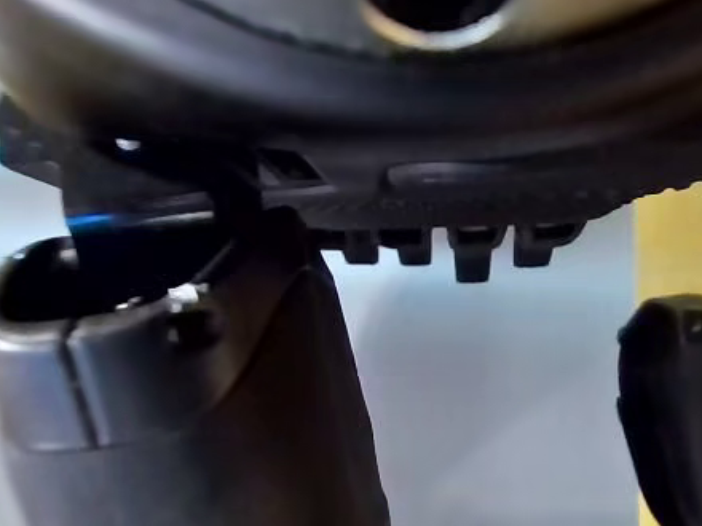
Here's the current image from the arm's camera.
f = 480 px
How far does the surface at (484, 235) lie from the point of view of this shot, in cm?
Approximately 9.3 centimetres
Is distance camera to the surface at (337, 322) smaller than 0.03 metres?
No
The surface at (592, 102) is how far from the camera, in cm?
Approximately 5.5 centimetres
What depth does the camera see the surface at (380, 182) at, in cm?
Approximately 6.5 centimetres
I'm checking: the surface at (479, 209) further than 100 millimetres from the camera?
No
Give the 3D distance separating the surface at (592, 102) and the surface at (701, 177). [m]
Approximately 0.028 metres
